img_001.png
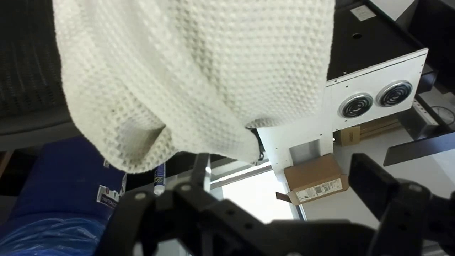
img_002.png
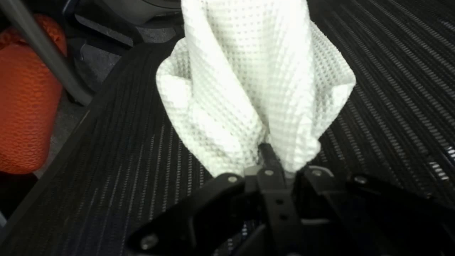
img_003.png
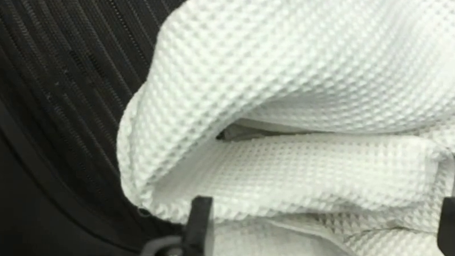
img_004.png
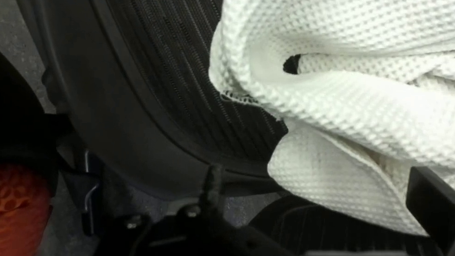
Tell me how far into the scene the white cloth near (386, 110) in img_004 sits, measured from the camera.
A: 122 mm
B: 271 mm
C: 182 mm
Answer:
C: 182 mm
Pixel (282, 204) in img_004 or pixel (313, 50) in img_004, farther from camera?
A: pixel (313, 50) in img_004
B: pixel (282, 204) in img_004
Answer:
B: pixel (282, 204) in img_004
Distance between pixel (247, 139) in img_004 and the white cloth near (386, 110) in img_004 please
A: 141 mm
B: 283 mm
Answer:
A: 141 mm
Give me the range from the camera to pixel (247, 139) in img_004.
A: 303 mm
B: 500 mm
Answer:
A: 303 mm
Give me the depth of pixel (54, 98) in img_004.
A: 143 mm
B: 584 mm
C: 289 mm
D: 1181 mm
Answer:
C: 289 mm
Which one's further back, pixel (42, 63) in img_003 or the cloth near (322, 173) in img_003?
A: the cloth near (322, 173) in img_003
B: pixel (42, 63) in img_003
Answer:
B: pixel (42, 63) in img_003
